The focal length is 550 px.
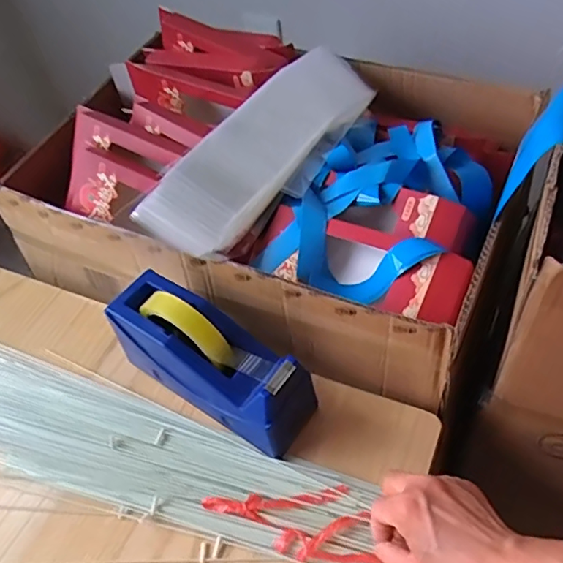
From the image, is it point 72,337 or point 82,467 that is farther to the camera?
point 72,337

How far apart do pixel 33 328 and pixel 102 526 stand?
0.861 feet

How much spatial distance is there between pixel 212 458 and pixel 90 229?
28.9cm

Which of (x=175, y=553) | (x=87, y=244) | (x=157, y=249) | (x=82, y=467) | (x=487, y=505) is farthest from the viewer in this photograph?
(x=87, y=244)

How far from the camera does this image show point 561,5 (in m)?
0.755

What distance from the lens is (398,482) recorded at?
419 millimetres

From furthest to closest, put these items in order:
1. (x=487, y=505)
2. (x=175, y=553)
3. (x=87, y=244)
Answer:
(x=87, y=244)
(x=175, y=553)
(x=487, y=505)

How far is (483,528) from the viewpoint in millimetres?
364

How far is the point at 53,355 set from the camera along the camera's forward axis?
2.023ft

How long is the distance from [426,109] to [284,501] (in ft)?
1.751

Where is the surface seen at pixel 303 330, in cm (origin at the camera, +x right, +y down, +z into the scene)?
(2.2, 4.9, 54.9)

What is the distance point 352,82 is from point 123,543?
57.9cm

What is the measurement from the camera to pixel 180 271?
58.3cm

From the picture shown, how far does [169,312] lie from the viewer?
492 mm

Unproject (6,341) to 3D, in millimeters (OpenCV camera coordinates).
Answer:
(-317, 69, 635)

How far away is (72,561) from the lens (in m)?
0.472

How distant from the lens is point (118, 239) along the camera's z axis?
59.6cm

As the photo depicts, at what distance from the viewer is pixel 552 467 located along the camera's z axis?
56.2 cm

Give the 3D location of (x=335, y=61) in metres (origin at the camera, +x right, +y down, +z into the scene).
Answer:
(0.071, -0.288, 0.717)

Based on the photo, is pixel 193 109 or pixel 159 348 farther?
pixel 193 109

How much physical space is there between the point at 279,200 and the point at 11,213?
354mm

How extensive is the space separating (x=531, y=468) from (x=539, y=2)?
619mm

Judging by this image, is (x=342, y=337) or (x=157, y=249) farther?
(x=157, y=249)
